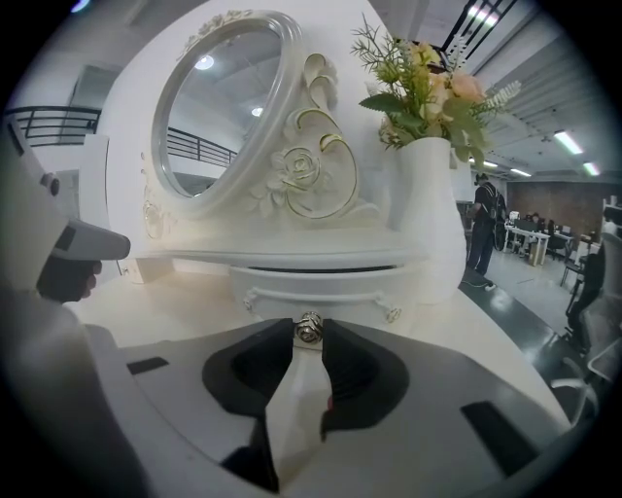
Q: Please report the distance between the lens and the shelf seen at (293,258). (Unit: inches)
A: Around 4.4in.
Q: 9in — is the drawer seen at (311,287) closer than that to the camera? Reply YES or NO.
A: YES.
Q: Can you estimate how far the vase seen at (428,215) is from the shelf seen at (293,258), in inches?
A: Around 6.2in.
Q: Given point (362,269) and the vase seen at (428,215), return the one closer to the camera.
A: Point (362,269).
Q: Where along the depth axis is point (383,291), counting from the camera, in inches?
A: Around 4.2in.
